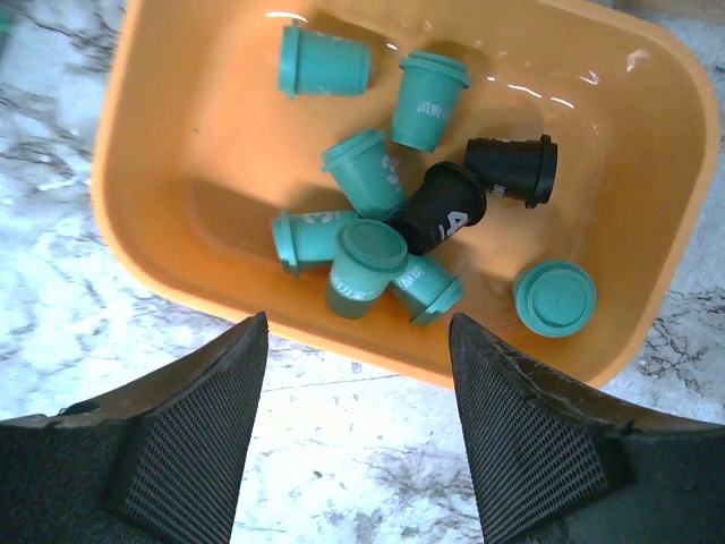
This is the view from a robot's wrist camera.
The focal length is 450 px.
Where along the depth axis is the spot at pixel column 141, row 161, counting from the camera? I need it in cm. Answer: 20.7 centimetres.
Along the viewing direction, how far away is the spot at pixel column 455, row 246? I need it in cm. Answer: 24.7 centimetres.
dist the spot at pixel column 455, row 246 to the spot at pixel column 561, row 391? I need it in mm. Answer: 169 millimetres.
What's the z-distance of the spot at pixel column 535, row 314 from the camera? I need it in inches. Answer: 8.2 inches.
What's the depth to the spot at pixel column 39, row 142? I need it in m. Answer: 0.251 metres.
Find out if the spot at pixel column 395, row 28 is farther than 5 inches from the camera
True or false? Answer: True.
